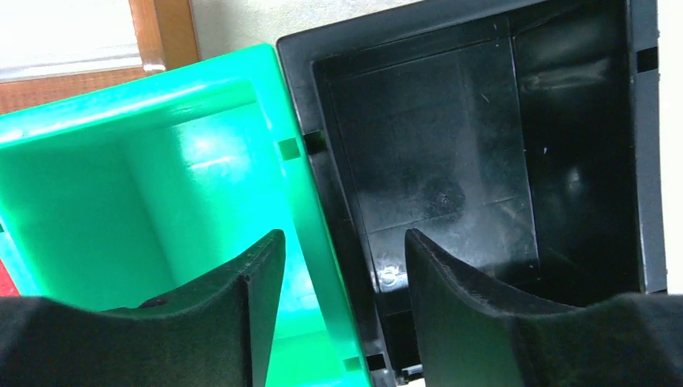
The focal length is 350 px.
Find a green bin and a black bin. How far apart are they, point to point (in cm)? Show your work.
Green bin: at (155, 169), depth ~ 19.7 cm
Black bin: at (475, 102), depth ~ 18.9 cm
Gap in the image plane ~ 18.2 cm
Depth gap = 19.7 - 18.9 = 0.8 cm
Distance = sqrt(gap in the image plane**2 + depth gap**2) = sqrt(18.2**2 + 0.8**2) = 18.2 cm
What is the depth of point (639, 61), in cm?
11.7
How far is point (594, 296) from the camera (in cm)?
16.4
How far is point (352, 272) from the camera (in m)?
0.132
